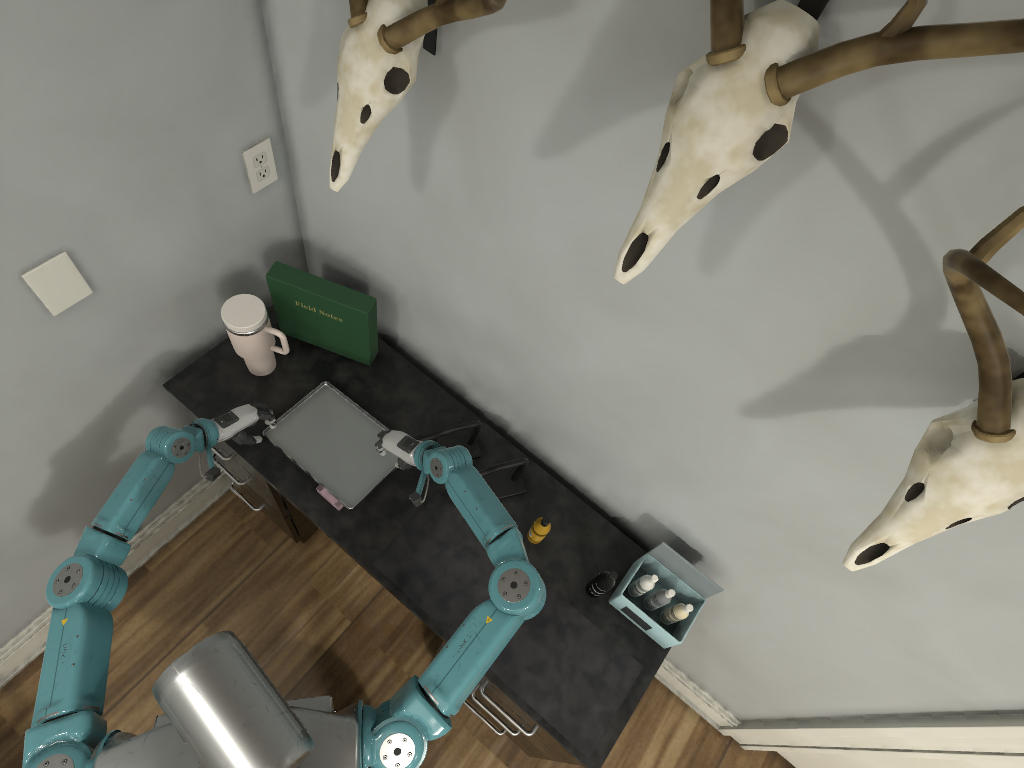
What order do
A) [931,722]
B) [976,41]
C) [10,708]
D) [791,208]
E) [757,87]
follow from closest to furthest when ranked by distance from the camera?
[976,41], [757,87], [791,208], [931,722], [10,708]

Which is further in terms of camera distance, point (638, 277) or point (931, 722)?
point (931, 722)

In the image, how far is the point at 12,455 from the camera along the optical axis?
4.254 feet

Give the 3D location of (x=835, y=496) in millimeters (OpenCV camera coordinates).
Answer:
(523, 182, 1008)

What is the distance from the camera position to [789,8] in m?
0.540

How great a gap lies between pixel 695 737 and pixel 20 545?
1.992 meters

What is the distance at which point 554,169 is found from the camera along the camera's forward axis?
92.7 centimetres

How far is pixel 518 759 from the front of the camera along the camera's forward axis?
1.900m

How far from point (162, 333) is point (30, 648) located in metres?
1.102

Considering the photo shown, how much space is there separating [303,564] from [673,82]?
1863 mm

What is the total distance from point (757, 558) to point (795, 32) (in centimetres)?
101.9

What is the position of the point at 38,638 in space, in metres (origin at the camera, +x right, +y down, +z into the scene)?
(-1.353, 0.727, 1.783)

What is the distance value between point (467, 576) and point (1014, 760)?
108.1 centimetres

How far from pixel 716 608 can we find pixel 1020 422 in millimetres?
1046

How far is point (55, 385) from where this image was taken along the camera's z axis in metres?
1.272

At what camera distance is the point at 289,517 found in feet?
6.008

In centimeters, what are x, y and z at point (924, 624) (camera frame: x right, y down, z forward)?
(71.2, 41.5, 107.7)

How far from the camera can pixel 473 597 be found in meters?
1.375

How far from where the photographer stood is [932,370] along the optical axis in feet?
2.485

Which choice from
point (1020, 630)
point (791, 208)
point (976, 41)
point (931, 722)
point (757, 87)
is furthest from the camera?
point (931, 722)

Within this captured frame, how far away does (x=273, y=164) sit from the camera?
4.485ft

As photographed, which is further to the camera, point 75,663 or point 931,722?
point 931,722

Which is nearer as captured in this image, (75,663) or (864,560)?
(864,560)
